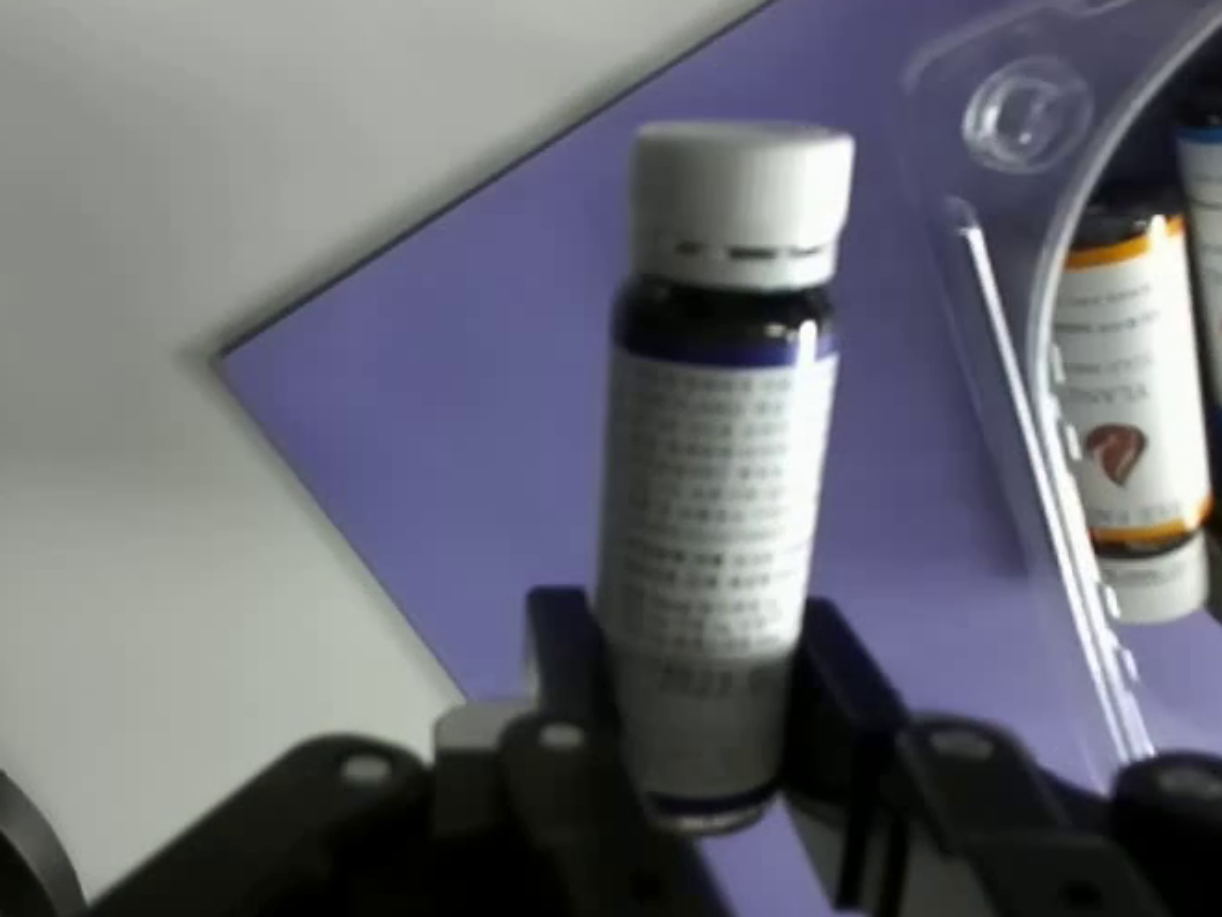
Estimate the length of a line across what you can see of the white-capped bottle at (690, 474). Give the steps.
Physical span ~ 2.5 cm
Opposite edges: (603, 467), (821, 486)
Span in the image = sqrt((821 - 603)**2 + (486 - 467)**2) = 219 px
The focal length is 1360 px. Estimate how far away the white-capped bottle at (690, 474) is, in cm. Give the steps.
Depth = focal length * physical span / span in the image = 1360 * 2.5 / 219 = 15.5 cm
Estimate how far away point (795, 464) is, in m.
0.151
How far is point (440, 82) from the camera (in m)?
0.225
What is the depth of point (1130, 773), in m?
0.128
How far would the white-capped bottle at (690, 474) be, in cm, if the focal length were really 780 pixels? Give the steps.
Depth = focal length * physical span / span in the image = 780 * 2.5 / 219 = 8.9 cm
